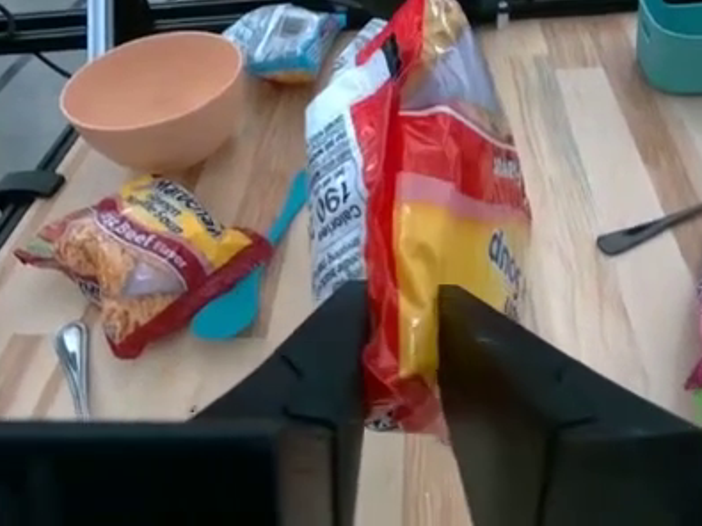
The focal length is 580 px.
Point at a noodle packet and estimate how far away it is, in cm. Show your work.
Pixel: (285, 34)
Opposite edges: (224, 32), (327, 51)
Size in the image = sqrt((327 - 224)^2 + (51 - 32)^2) = 105 px
Physical size: about 10.3 cm
Depth = focal length * physical size / size in the image = 580 * 10.3 / 105 = 56.9 cm
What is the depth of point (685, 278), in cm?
35.6
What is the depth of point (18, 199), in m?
0.49
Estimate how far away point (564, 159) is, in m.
0.45
